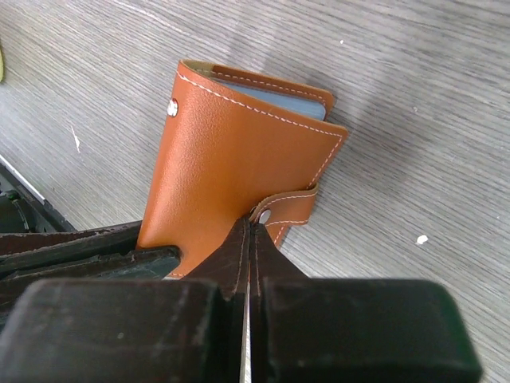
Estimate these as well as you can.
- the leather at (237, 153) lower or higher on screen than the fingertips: higher
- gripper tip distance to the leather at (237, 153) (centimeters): 4.4
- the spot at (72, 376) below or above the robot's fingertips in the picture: below
